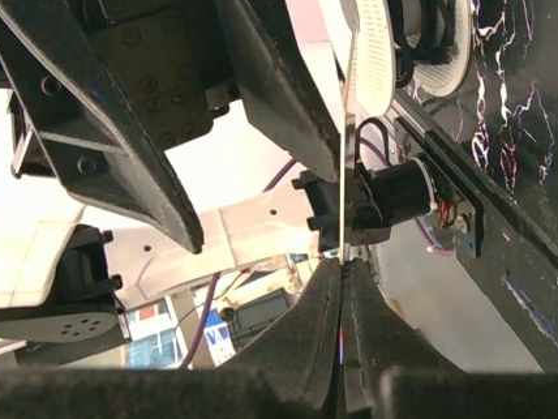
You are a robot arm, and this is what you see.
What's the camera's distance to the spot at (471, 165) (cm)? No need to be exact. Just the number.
49
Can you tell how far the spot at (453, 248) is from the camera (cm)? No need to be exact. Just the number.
62
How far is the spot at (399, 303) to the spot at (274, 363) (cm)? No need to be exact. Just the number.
97
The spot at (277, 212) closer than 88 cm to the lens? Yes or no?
yes
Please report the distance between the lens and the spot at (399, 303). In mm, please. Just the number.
1016
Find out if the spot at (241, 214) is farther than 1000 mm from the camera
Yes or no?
no
